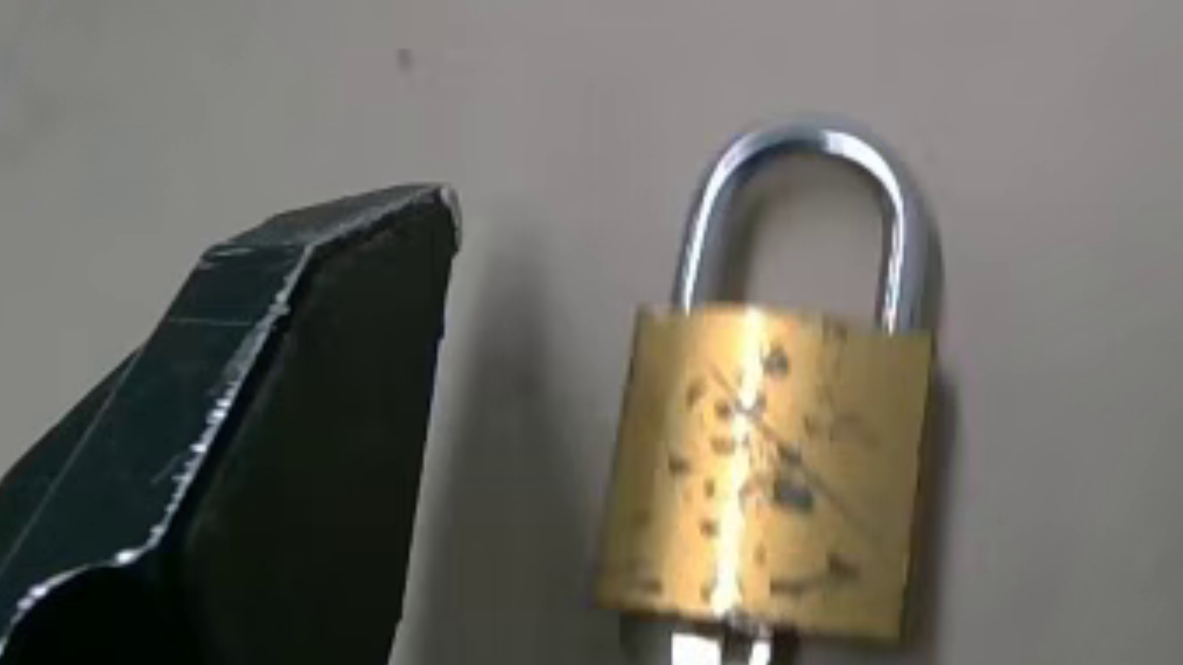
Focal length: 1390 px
Query: Would a 10 millimetres slot accommodate the brass padlock widthwise? Answer yes or no.
Result: No.
Query: Work out how far the key is from the camera's viewpoint. In millimeters, please.
Result: 101
